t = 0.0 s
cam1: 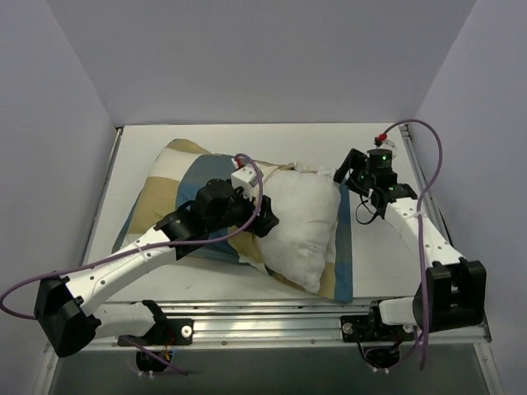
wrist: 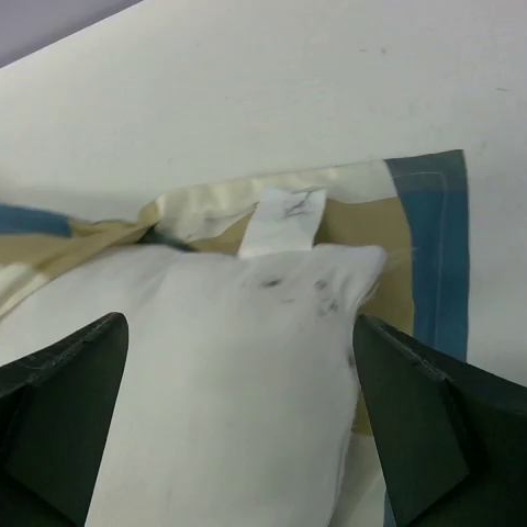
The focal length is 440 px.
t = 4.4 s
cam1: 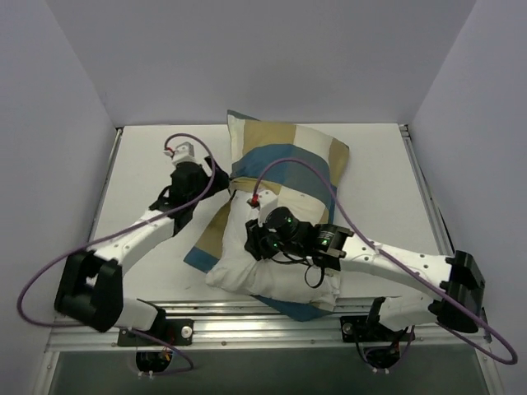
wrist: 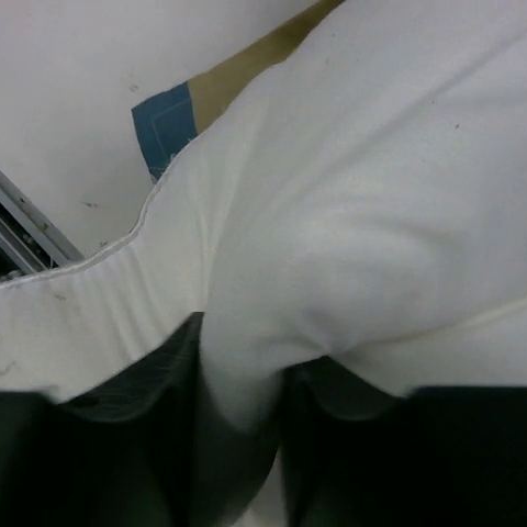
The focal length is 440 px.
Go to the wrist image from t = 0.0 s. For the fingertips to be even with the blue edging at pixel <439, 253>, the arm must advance 11.7 centimeters.
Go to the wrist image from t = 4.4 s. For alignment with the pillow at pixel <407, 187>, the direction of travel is right.
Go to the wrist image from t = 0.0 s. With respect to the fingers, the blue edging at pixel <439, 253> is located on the right.
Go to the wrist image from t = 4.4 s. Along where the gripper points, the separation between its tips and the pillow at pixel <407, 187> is 1.3 centimeters.
